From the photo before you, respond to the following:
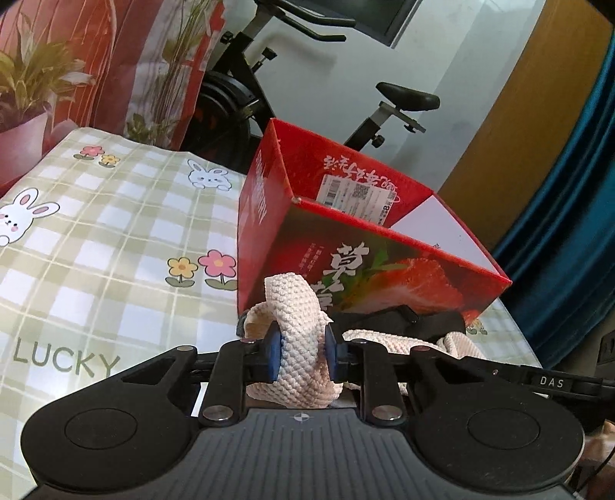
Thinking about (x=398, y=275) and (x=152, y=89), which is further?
(x=152, y=89)

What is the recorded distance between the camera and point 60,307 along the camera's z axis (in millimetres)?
171

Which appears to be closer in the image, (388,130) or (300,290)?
(300,290)

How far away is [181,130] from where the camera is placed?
2.813ft

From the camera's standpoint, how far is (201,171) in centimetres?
43.0

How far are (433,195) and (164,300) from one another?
17.43 inches

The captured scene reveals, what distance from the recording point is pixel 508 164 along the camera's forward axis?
27.32 inches

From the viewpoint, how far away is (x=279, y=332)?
130mm

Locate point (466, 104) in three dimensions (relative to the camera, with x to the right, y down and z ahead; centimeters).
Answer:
(61.7, -58.5, 84.0)

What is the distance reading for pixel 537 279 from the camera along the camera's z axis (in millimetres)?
717

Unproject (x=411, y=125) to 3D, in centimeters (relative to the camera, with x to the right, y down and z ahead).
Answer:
(41.6, -51.6, 96.5)

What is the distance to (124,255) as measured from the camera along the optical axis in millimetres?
243

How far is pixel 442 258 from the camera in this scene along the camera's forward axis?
0.785ft

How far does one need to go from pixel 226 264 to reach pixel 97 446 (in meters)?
0.266

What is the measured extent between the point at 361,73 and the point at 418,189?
0.969 meters

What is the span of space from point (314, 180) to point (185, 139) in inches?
33.39

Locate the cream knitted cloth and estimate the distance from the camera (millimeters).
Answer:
[298, 326], 135 millimeters

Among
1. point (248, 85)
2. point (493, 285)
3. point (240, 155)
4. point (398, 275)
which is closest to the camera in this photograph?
point (398, 275)
